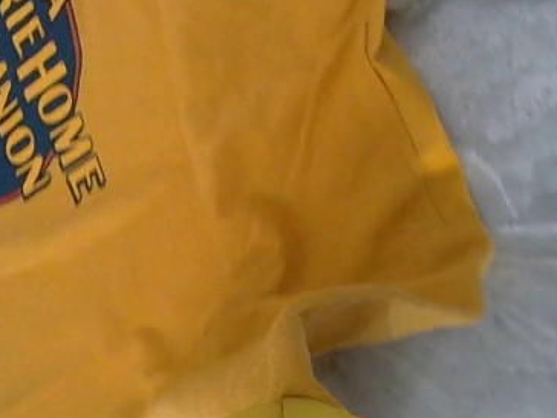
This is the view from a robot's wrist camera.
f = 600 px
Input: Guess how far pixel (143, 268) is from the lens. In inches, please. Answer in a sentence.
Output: The camera sees pixel (143, 268) at a depth of 11.6 in.
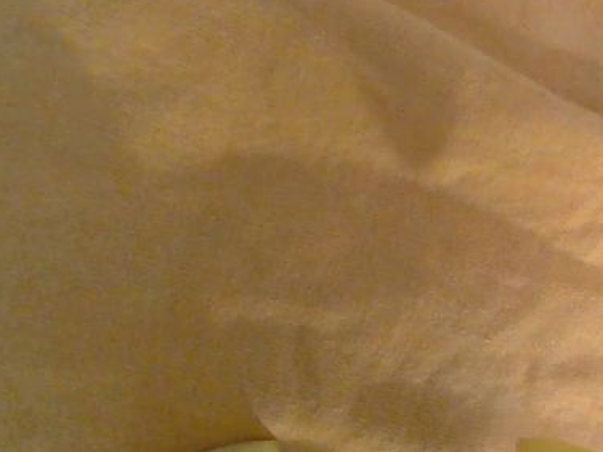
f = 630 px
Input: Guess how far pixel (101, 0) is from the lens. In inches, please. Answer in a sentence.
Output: The camera sees pixel (101, 0) at a depth of 3.1 in.
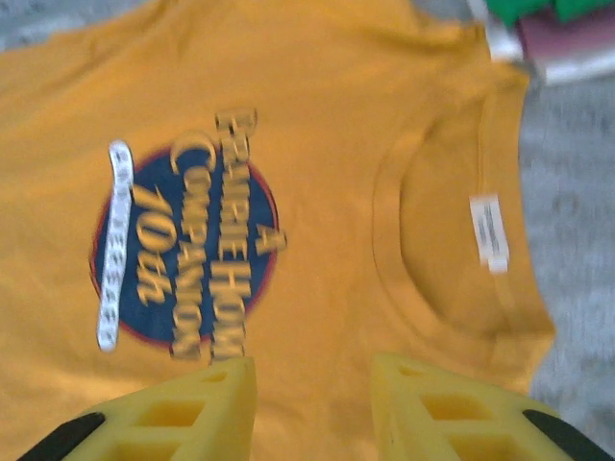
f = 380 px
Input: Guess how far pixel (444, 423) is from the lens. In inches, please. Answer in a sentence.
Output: The camera sees pixel (444, 423) at a depth of 2.4 in.
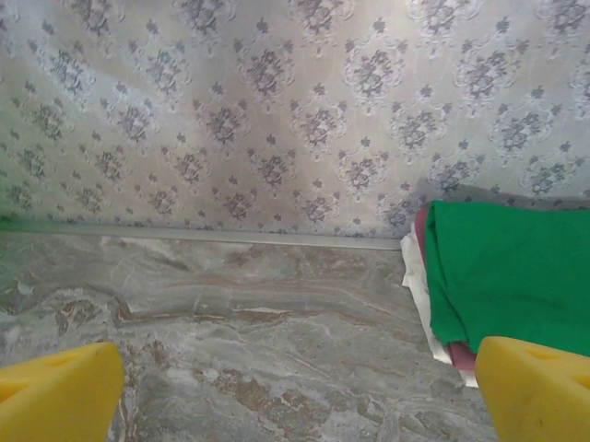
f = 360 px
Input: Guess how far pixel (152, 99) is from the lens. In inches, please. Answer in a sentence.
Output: The camera sees pixel (152, 99) at a depth of 16.7 in.
